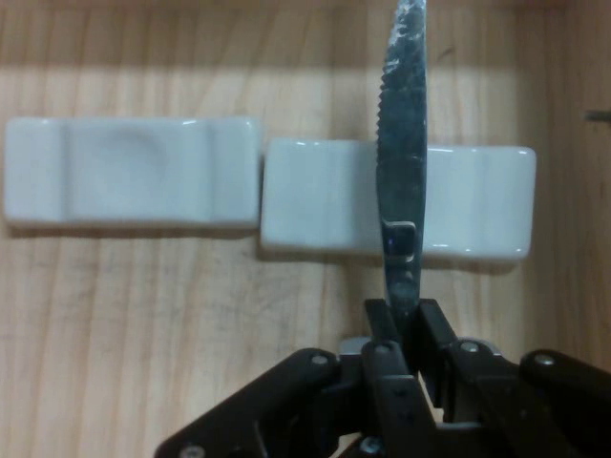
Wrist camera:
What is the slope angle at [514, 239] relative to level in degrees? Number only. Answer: 9
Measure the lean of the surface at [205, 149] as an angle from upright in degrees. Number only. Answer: 78
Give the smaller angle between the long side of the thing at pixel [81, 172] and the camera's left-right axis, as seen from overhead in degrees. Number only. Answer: 1
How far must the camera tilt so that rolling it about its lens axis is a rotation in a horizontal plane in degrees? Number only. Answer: 11
